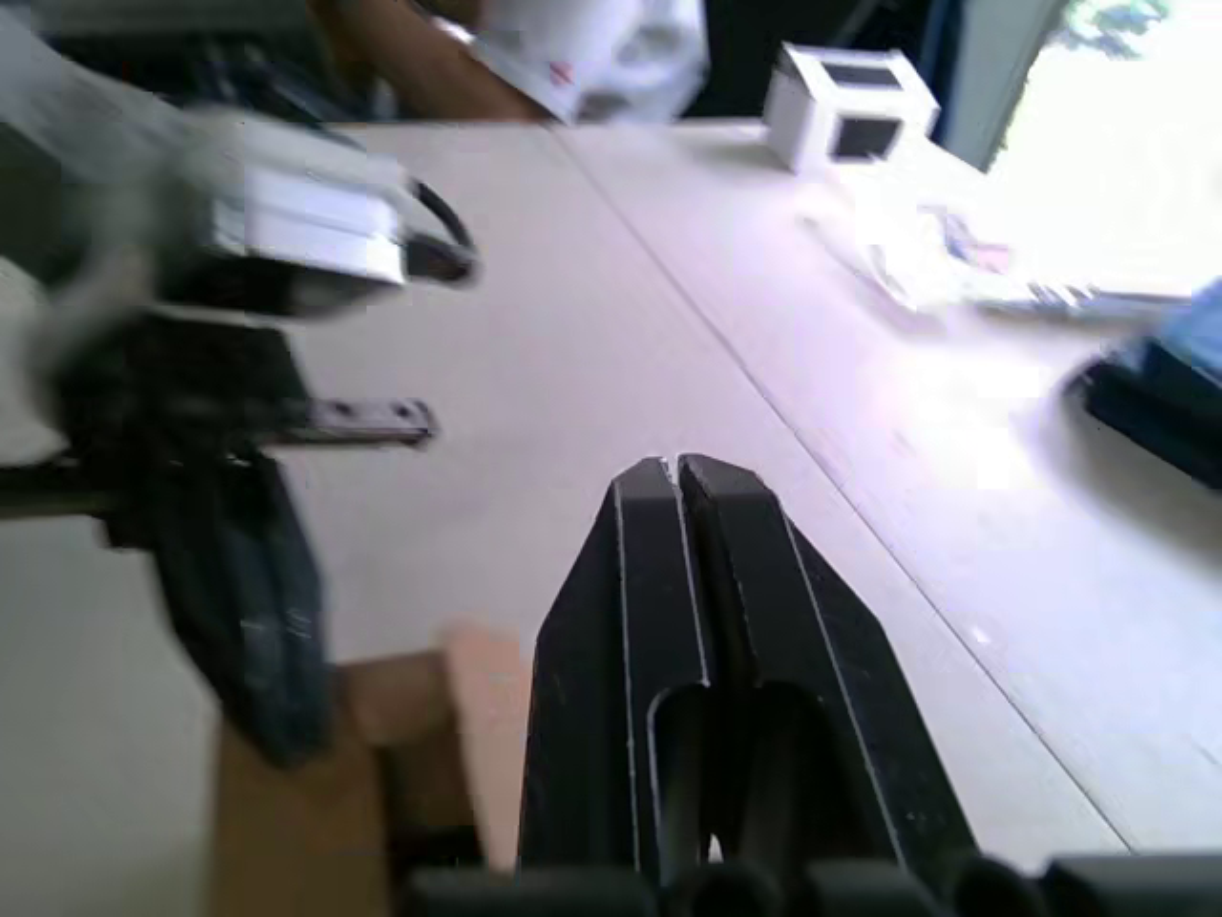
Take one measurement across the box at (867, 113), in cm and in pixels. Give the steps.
Real size ≈ 13.9 cm
Edge pixels: (766, 106), (934, 118)
Apparent size = √((934 - 766)² + (118 - 106)²) = 168 px
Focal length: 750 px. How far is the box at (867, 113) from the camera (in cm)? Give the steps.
Depth = focal length · real size / apparent size = 750 · 13.9 / 168 = 62.1 cm
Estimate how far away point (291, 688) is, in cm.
15.5
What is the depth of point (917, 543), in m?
0.309
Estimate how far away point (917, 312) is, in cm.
46.1
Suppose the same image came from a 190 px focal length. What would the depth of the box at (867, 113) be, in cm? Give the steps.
Depth = focal length · real size / apparent size = 190 · 13.9 / 168 = 15.7 cm
